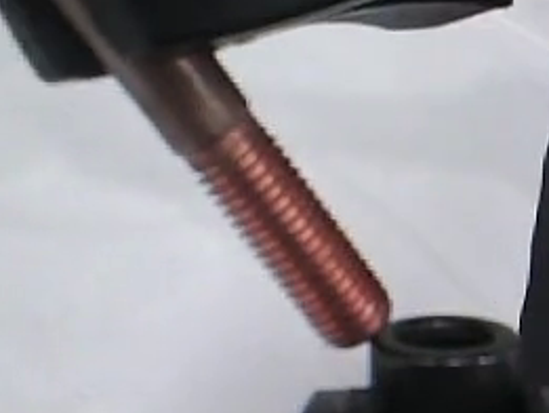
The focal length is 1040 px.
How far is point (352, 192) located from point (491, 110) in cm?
16.7

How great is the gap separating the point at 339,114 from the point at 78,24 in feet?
1.571

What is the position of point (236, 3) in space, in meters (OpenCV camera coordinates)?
(-0.004, -0.024, 0.125)

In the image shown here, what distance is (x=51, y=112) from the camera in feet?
1.653

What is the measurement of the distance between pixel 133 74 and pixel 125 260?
34.1 centimetres

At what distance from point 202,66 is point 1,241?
331mm

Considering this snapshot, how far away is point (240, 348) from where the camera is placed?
18.07 inches

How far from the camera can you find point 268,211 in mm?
133

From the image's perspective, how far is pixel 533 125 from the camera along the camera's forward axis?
69.4 centimetres

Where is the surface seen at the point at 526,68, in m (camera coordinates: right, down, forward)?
(0.184, -0.101, 0.742)

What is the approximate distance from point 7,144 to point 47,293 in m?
0.080

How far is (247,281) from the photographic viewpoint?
0.486 metres

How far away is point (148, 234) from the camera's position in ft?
1.573

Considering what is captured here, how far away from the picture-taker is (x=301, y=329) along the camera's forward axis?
0.481 metres

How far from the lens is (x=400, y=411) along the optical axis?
107mm

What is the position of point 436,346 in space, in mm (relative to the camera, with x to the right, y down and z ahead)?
(17, 15, 111)

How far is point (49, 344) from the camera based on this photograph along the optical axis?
0.421 m
